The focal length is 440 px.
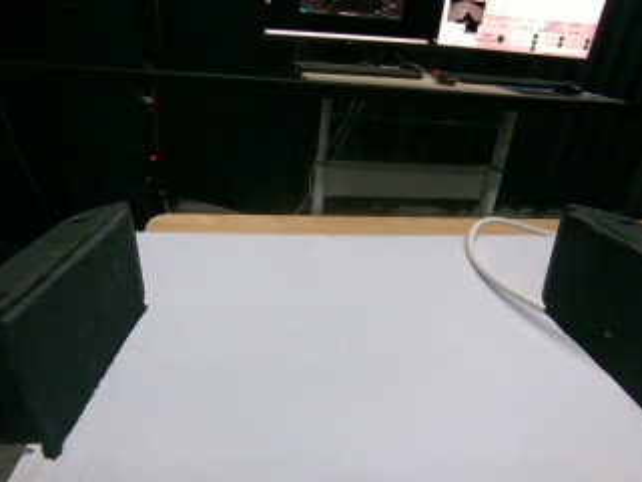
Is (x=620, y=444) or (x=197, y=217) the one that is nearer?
(x=620, y=444)

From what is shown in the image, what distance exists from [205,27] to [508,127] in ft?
4.42

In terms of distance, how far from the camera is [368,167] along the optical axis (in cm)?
195.5

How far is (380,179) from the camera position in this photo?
1981 millimetres

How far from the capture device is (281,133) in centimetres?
199.2

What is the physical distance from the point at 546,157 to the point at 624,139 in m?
0.41

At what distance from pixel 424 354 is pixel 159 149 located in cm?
203.7

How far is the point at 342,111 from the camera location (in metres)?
2.18

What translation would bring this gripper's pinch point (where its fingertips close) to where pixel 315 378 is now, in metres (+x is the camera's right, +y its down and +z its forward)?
(-0.011, 0.085, 0.163)

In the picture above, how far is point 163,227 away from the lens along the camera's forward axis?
0.50 m

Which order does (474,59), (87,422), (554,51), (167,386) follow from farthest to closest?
(474,59), (554,51), (167,386), (87,422)

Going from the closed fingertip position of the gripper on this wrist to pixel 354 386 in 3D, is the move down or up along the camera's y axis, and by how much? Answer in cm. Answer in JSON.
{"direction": "down", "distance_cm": 8.8}

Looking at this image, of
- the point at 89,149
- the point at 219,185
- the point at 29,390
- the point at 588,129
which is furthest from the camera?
the point at 588,129

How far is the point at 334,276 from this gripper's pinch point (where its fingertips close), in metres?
0.28

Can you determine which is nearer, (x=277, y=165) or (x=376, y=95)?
(x=376, y=95)

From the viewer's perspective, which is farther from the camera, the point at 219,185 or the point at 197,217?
the point at 219,185

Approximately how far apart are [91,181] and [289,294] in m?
1.29

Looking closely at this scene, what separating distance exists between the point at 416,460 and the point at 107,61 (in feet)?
4.70

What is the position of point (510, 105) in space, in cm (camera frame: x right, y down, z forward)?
(51.3, -36.7, 118.7)

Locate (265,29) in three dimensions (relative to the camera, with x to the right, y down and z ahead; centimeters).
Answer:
(-20.0, -76.1, 155.8)

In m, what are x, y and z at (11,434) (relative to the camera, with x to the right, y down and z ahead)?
(-0.049, 0.031, 0.067)

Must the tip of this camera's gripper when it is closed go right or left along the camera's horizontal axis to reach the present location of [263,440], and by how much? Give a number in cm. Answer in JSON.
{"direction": "left", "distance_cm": 3.8}

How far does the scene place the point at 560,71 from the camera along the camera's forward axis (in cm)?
190.0

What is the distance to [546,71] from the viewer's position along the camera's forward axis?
6.180 ft

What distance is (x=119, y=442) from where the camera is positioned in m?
0.22

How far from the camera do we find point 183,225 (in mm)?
511

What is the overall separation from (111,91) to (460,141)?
5.542 ft
